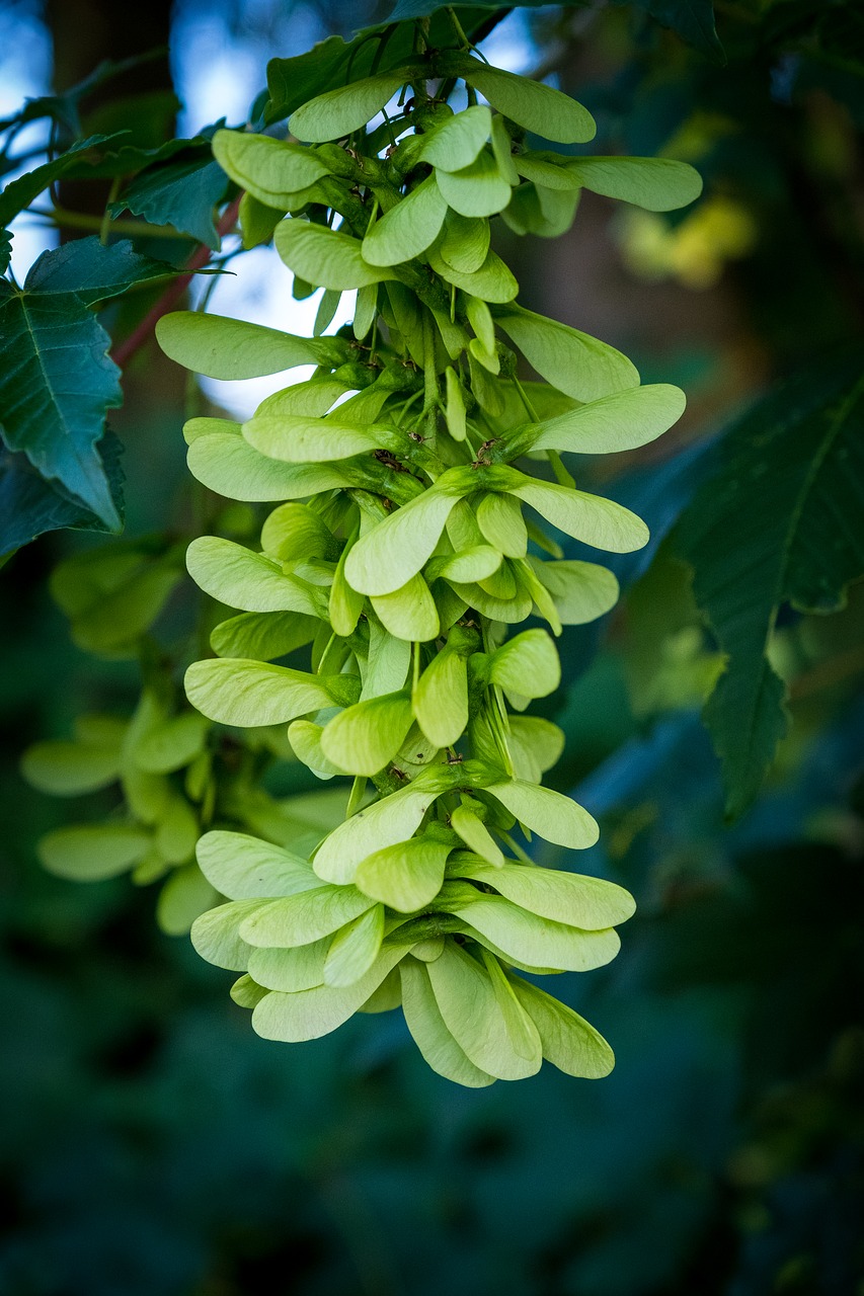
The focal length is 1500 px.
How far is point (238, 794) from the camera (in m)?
0.344
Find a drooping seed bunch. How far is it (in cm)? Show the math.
Pixel: (412, 569)
Opposite edges: (420, 56), (428, 1059)
Span in pixels = √((428 - 420)² + (1059 - 56)²) = 1003 px
Actual span ≈ 17.0 cm
Distance = focal length · actual span / span in pixels = 1500 · 17.0 / 1003 = 25.4 cm
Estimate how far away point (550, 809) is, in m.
0.244
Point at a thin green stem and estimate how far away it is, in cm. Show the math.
Pixel: (429, 380)
Opposite edges: (427, 311), (434, 448)
Span in pixels = √((434 - 427)² + (448 - 311)²) = 137 px
Actual span ≈ 2.3 cm
Distance = focal length · actual span / span in pixels = 1500 · 2.3 / 137 = 25.2 cm
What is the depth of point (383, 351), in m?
0.271
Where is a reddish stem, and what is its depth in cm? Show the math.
Pixel: (172, 292)
Opposite edges: (116, 363), (241, 194)
Span in pixels = √((241 - 116)² + (363 - 194)²) = 210 px
Actual span ≈ 4.7 cm
Distance = focal length · actual span / span in pixels = 1500 · 4.7 / 210 = 33.6 cm
